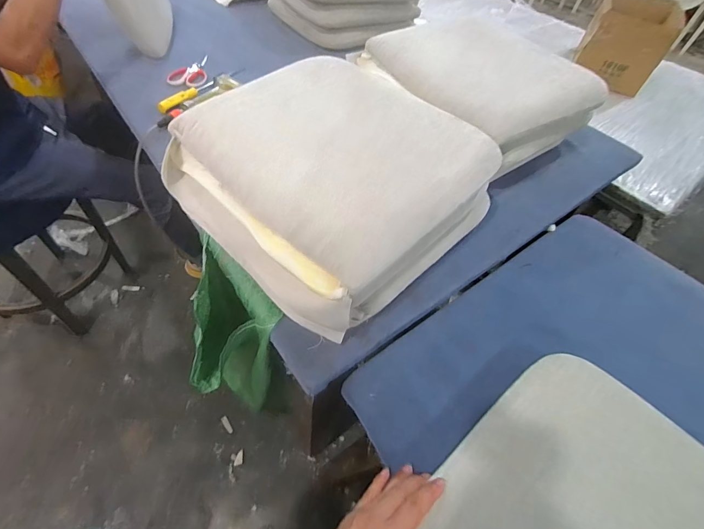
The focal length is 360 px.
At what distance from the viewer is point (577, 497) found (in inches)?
17.43

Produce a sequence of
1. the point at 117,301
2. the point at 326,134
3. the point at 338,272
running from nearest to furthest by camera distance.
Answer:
the point at 338,272 < the point at 326,134 < the point at 117,301

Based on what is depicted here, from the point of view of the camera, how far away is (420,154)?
0.541 metres

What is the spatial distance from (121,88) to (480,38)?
3.011ft

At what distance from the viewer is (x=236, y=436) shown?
1.137 m

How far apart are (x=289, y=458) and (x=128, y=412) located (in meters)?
0.532

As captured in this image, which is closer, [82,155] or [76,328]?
[82,155]

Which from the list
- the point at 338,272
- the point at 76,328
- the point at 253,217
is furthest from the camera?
the point at 76,328

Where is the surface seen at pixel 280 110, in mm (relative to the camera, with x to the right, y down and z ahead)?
(-119, -253, 581)

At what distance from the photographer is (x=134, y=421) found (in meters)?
1.123

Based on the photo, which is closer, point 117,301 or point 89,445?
point 89,445

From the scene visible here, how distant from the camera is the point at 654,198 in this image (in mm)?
1074

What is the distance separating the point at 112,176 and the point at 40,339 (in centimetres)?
71.7

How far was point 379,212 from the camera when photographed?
18.61 inches

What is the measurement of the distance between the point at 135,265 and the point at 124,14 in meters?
0.893

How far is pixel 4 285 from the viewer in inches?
50.63

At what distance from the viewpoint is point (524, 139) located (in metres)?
0.682

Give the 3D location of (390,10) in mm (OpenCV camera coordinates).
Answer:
(119, -799, 1112)

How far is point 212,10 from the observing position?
1.211 metres

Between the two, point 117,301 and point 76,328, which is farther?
point 117,301

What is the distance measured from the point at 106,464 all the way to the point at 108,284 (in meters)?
0.649

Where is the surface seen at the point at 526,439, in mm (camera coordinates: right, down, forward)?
(224, 224, 477)

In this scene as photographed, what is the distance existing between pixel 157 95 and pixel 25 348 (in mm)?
1010
